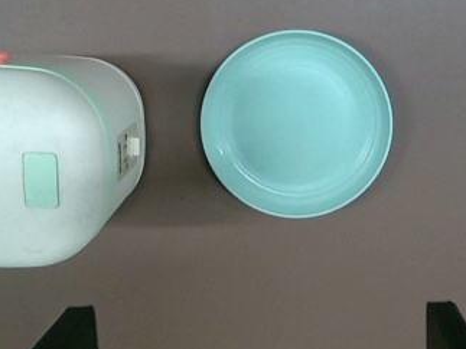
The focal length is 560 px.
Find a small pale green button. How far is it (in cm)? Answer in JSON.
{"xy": [41, 166], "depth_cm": 42.1}
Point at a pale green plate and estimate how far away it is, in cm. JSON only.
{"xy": [297, 111], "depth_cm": 59.5}
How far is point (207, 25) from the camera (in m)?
0.586
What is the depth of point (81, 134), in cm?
42.5
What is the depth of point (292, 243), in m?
0.625
